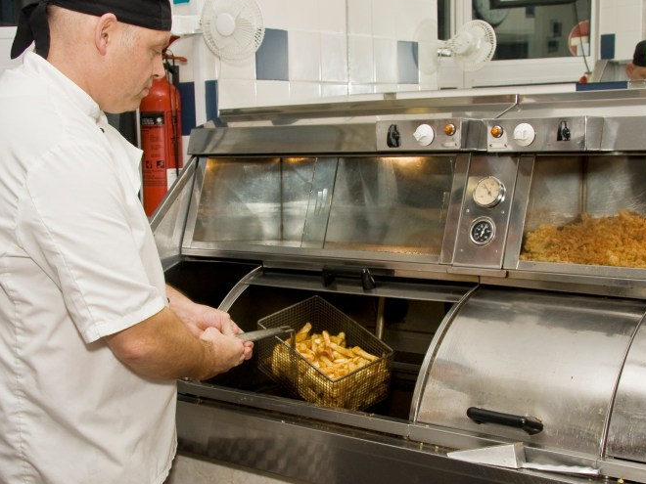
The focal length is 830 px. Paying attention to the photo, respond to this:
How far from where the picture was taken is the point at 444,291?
2.09m

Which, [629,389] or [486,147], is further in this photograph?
[486,147]

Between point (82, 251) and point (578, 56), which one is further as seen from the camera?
point (578, 56)

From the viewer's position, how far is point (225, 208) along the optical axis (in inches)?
102

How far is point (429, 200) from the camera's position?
7.23ft

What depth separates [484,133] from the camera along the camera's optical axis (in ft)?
6.58

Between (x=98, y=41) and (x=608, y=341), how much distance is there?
4.00ft

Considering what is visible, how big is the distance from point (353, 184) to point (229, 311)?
19.8 inches

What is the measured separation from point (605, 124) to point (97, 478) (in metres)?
1.32

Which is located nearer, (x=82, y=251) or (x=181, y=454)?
(x=82, y=251)

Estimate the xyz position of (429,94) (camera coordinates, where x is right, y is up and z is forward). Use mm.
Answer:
(342, 476, 2678)

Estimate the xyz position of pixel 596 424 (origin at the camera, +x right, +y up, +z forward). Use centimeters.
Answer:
(55, -37, 163)

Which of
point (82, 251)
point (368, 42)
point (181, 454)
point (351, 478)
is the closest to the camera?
point (82, 251)

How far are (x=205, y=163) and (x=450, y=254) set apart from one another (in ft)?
3.13

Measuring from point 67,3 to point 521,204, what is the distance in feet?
3.56

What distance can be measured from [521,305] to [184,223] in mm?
1134

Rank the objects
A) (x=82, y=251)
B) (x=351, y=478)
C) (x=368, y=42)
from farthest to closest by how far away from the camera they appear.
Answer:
(x=368, y=42), (x=351, y=478), (x=82, y=251)

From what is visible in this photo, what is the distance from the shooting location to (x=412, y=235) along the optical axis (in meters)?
2.20

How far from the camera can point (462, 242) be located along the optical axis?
6.63ft

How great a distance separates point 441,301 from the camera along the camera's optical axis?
2.15 metres

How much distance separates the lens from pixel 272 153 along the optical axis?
2.42 metres

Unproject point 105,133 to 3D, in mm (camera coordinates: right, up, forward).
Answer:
(-481, 240, 1869)

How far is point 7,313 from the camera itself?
1.64 meters
